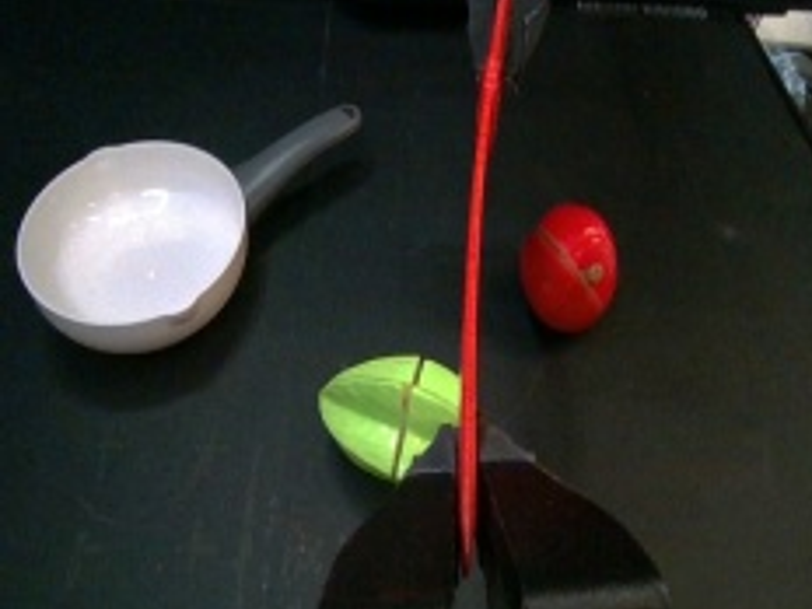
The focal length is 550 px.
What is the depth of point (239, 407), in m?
0.28
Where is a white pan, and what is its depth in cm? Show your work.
Location: (134, 246)
Edges: (181, 145), (211, 317)
Size in pixels = √((211 − 181)² + (317 − 145)²) = 175 px
True size ≈ 9.7 cm
Distance = focal length × true size ÷ size in pixels = 550 × 9.7 ÷ 175 = 30.5 cm
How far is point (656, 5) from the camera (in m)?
0.51
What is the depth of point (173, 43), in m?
0.44
